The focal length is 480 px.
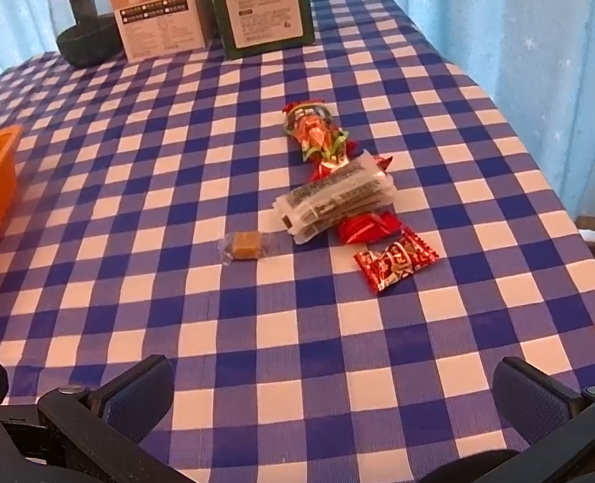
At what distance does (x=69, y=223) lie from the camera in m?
0.461

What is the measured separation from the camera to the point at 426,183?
1.376 ft

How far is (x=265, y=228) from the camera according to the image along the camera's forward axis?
411 mm

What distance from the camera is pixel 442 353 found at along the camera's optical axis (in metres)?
0.300

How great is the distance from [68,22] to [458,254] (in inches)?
30.35

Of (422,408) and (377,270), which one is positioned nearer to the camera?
(422,408)

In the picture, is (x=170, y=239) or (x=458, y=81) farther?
(x=458, y=81)

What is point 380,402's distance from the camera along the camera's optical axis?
0.283 metres

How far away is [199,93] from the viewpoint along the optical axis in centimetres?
60.5

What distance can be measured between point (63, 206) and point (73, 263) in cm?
9.9

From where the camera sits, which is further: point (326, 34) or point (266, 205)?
point (326, 34)

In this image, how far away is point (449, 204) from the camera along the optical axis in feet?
1.300

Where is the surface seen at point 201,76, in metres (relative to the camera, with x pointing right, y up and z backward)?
(-0.133, 0.225, -0.639)

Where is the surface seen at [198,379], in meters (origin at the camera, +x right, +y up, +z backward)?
(-0.067, -0.091, -0.316)

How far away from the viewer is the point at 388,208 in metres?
0.404

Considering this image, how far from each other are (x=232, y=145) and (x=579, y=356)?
0.385m

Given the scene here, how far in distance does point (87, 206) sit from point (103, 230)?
2.00 inches

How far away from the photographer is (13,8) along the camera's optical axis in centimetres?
103.1

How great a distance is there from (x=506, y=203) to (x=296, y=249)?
0.587 ft

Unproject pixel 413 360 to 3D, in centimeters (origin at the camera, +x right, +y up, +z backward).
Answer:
(7.3, -7.6, -30.1)

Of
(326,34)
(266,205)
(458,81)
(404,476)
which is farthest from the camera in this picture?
(326,34)

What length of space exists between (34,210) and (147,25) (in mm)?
373

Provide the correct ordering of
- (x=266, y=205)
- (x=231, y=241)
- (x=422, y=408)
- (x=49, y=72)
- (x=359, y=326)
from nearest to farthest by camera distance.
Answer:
(x=422, y=408), (x=359, y=326), (x=231, y=241), (x=266, y=205), (x=49, y=72)
